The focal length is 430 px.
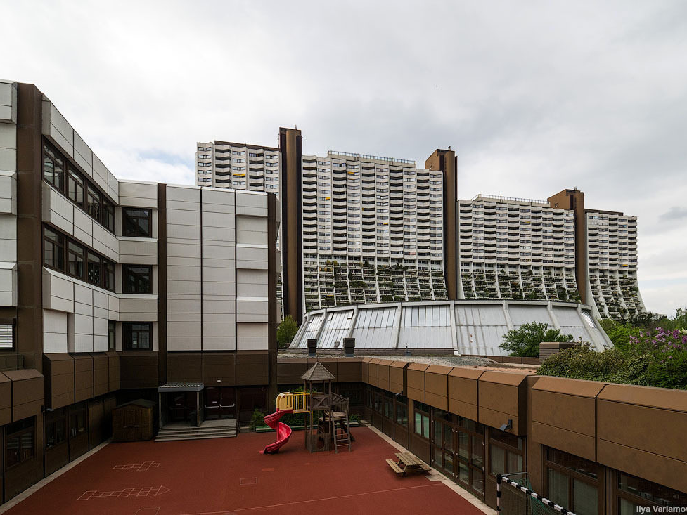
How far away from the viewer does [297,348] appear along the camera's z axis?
166 feet

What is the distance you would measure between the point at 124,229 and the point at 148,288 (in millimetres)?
4007

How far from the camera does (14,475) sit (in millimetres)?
16198

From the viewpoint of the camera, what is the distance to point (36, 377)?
17532mm

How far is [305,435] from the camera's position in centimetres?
2345

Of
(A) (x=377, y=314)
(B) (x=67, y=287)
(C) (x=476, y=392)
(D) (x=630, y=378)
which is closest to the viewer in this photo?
(D) (x=630, y=378)

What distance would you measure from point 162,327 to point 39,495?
40.6 feet

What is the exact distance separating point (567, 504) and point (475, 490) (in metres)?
4.54

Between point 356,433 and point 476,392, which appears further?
point 356,433

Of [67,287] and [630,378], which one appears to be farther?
[67,287]

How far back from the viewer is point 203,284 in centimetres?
2835

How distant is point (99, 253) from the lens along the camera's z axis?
80.3 ft

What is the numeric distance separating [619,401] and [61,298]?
2145cm

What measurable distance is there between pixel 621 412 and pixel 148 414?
2379 cm

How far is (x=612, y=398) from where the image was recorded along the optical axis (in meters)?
8.99

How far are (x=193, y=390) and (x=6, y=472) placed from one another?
34.2ft

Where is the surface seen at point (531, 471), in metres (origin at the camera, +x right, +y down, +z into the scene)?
(5.23, 5.95, 11.68)

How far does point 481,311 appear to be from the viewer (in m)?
40.1

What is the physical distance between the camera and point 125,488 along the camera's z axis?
16784 mm

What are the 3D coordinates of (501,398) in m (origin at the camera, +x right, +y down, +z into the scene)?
(4.78, 4.26, 12.72)

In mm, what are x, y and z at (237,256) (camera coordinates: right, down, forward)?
(-7100, -82, 28909)

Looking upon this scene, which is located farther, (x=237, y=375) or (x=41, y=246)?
(x=237, y=375)

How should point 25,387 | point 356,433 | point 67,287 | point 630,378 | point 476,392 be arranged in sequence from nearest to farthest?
1. point 630,378
2. point 476,392
3. point 25,387
4. point 67,287
5. point 356,433
